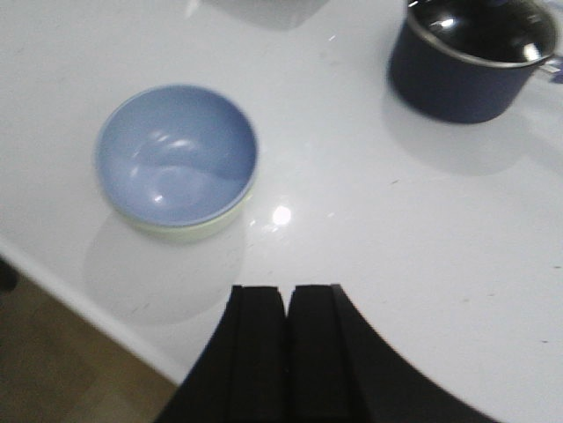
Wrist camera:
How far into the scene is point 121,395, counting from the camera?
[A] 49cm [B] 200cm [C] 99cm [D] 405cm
C

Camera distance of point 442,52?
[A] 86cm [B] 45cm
B

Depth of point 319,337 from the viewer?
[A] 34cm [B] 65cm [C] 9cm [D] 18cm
C

